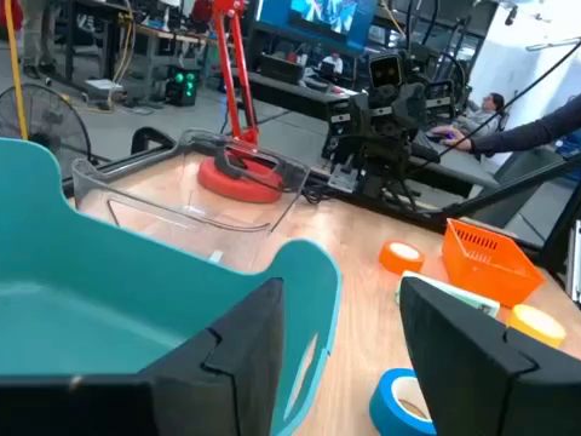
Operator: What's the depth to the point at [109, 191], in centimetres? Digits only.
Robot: 29.4
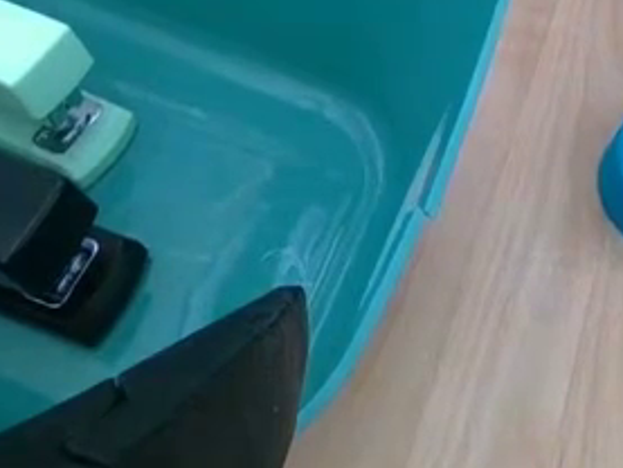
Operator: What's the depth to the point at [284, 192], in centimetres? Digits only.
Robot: 27.5
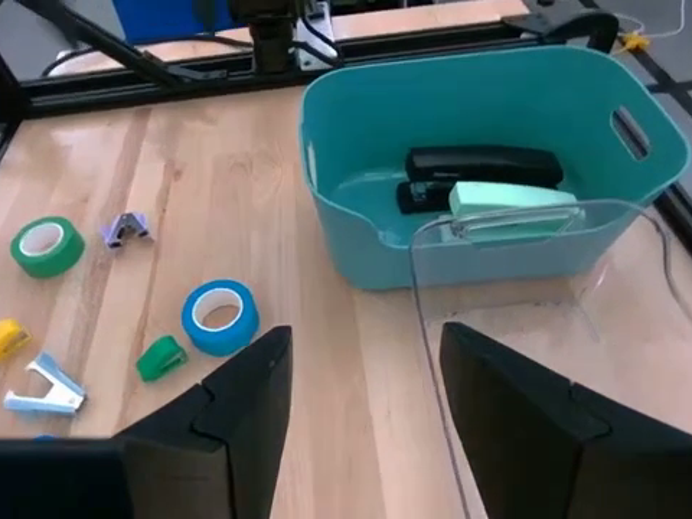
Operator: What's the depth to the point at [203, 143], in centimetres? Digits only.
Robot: 56.6
